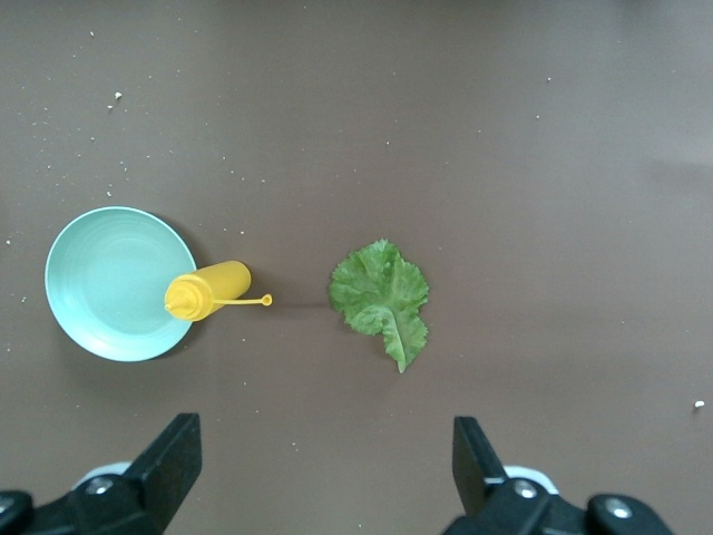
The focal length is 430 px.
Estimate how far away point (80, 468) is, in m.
0.60
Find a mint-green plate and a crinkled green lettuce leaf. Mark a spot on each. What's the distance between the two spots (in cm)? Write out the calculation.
Mint-green plate: pixel (106, 279), depth ≈ 56.1 cm
Crinkled green lettuce leaf: pixel (382, 298), depth ≈ 55.0 cm
Gap across the image ≈ 36.2 cm
Depth gap = 56.1 - 55.0 = 1.1 cm
Total distance = √(gap across the image² + depth gap²) = √(36.2² + 1.1²) = 36.2 cm
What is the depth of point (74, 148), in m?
0.54
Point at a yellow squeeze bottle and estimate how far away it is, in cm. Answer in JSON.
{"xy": [206, 290], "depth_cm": 41.3}
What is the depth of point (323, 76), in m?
0.53
